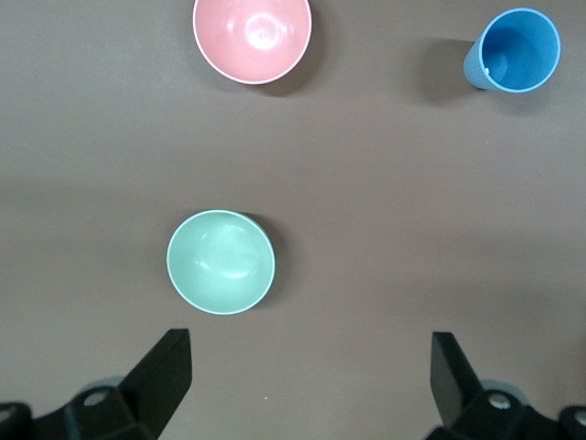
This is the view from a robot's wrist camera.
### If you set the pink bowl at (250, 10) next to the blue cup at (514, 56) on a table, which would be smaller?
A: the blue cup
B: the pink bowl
A

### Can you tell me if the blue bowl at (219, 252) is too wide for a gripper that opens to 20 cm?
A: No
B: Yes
A

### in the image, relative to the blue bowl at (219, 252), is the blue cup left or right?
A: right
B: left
A

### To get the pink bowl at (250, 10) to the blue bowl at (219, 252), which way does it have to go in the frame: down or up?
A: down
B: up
A

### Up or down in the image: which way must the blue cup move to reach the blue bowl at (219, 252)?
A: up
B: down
B

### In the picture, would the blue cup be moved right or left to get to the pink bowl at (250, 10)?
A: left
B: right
A

